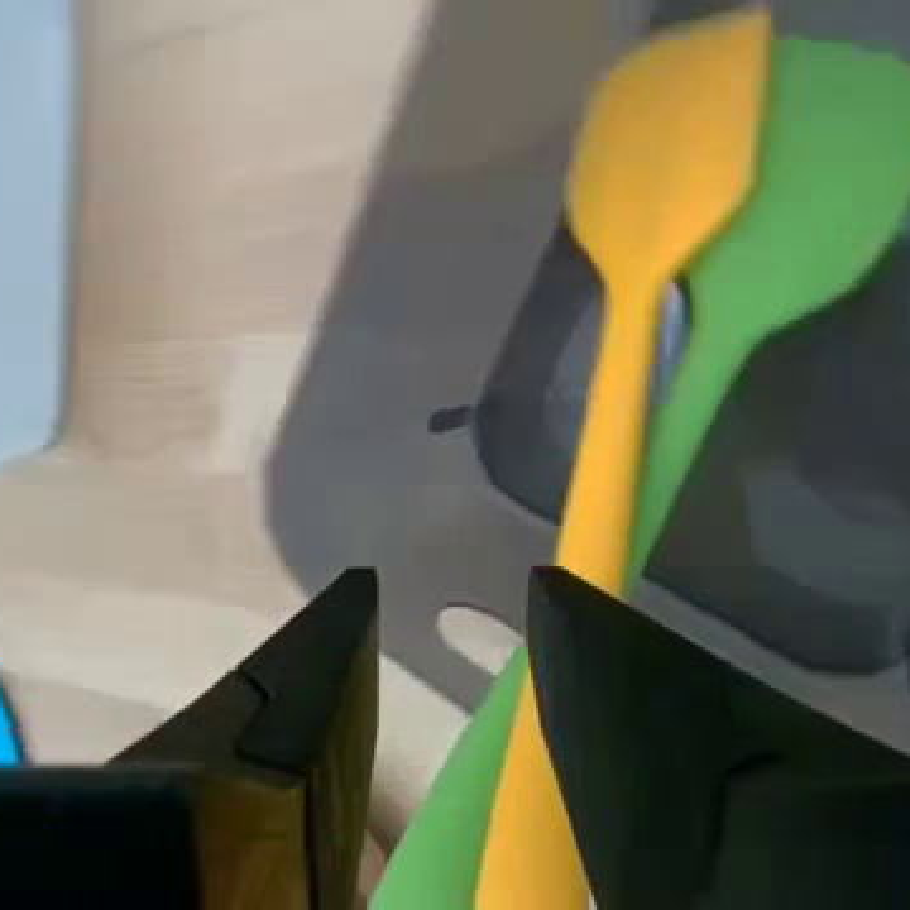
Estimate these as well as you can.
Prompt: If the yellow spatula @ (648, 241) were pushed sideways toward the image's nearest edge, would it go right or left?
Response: right

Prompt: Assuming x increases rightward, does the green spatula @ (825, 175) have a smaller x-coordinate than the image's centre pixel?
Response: no

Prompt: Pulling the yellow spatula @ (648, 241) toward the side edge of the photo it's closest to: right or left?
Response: right

